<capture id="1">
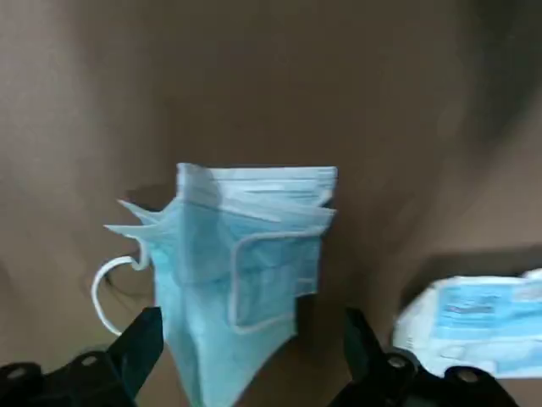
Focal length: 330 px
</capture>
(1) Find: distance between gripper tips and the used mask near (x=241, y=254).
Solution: About 1.3 inches
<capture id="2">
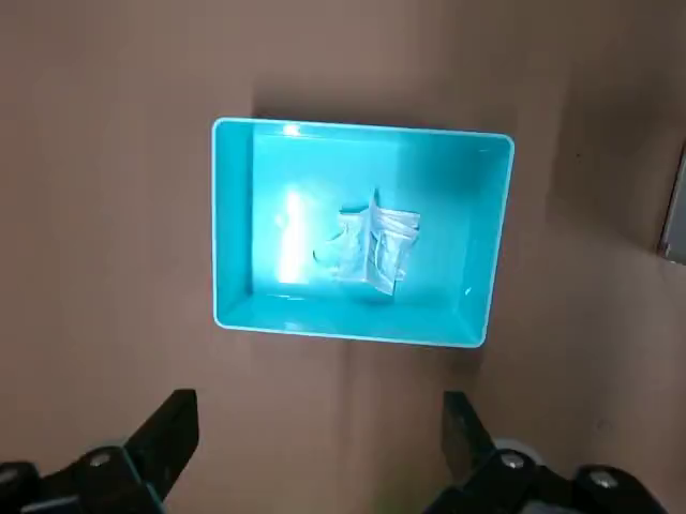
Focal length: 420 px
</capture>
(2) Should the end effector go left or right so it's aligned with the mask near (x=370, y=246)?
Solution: Right
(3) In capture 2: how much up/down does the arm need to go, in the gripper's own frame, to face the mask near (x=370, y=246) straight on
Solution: Up: 0.8 inches
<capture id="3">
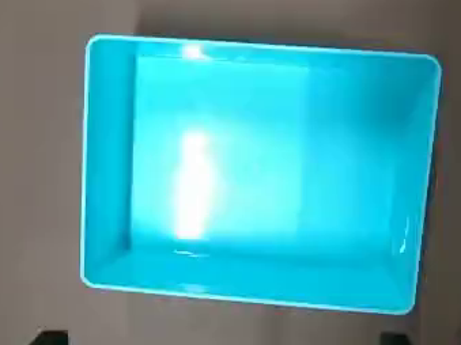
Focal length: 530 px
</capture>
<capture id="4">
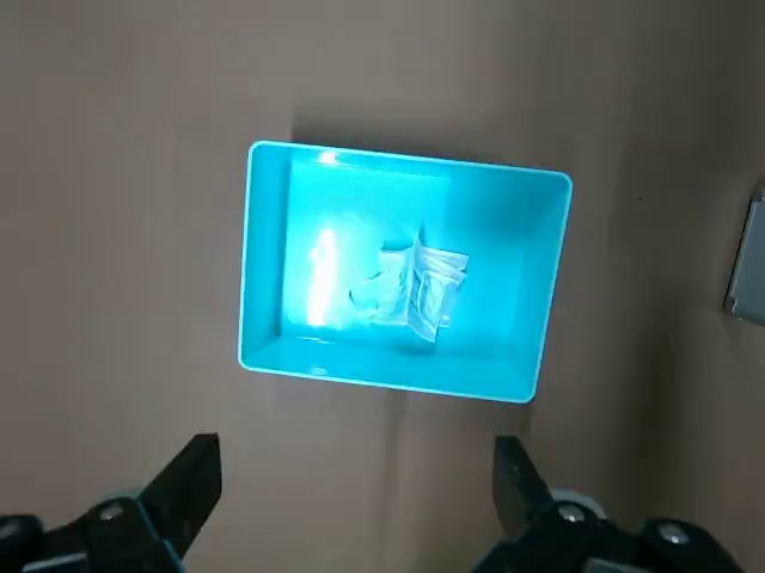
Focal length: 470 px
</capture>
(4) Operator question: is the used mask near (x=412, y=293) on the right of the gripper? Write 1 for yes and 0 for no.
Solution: 1
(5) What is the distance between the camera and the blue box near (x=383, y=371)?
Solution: About 20.9 inches
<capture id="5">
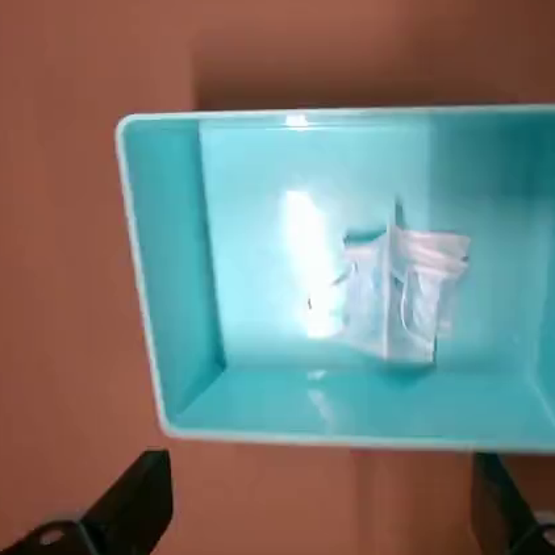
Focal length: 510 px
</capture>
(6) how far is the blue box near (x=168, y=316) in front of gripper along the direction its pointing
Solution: About 9.8 inches
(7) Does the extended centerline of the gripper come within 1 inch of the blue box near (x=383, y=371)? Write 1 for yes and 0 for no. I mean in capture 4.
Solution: 0
